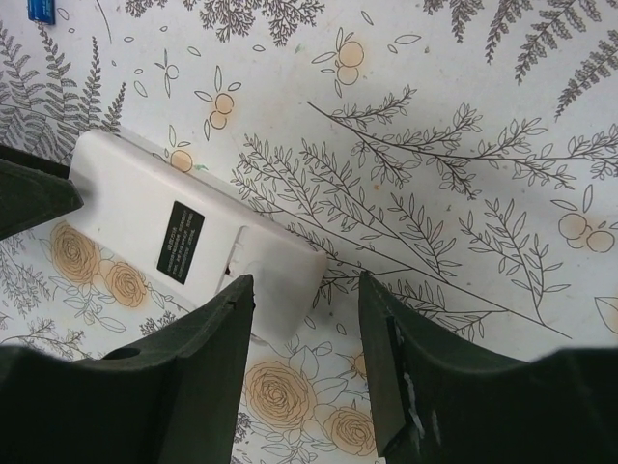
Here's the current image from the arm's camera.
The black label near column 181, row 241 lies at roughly 0.173 metres from the camera.
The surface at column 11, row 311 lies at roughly 0.257 metres from the camera.
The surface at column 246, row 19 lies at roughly 0.160 metres from the camera.
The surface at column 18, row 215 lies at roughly 0.161 metres from the camera.
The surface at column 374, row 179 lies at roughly 0.156 metres from the camera.
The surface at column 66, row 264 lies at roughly 0.229 metres from the camera.
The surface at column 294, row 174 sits 0.167 metres from the camera.
